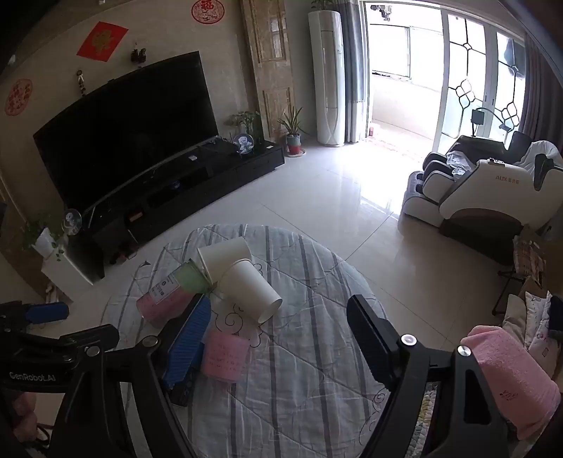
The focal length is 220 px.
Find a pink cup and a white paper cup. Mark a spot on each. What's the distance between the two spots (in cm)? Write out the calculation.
Pink cup: at (225, 350), depth ≈ 26.3 cm
White paper cup: at (243, 283), depth ≈ 32.7 cm
Gap in the image plane ≈ 8.5 cm
Depth gap = 32.7 - 26.3 = 6.4 cm
Straight-line distance = sqrt(gap in the image plane^2 + depth gap^2) = sqrt(8.5^2 + 6.4^2) = 10.6 cm
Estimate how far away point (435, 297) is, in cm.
102.8
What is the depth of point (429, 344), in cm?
85.1
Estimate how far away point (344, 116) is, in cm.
225.8
